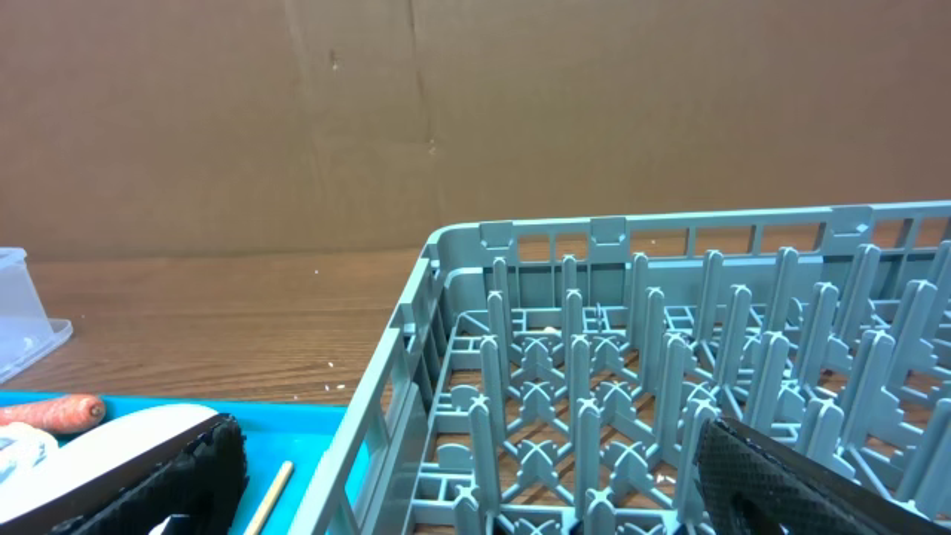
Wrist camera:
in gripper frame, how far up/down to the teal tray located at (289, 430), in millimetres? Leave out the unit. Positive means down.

188

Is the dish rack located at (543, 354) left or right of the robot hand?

right

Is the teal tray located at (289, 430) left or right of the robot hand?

left

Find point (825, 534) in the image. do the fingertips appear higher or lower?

higher

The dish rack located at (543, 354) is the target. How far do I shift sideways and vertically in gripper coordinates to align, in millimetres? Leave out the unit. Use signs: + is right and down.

[53, 144]

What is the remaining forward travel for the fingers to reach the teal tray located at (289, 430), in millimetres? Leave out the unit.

200

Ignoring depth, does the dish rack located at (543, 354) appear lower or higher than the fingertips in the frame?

higher

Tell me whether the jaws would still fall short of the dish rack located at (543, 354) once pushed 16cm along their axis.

yes

